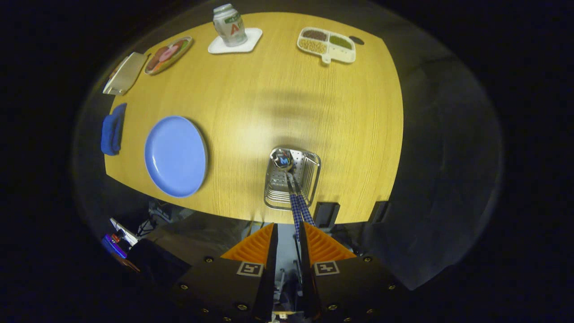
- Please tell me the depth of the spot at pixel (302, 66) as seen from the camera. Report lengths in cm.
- Depth: 27 cm.
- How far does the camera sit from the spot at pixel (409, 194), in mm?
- 275 mm, roughly.
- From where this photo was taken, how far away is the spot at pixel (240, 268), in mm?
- Its depth is about 60 mm.
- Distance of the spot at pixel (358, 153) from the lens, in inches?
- The camera is 12 in from the spot at pixel (358, 153).
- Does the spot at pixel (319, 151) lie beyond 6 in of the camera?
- yes
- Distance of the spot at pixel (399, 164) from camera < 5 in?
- no
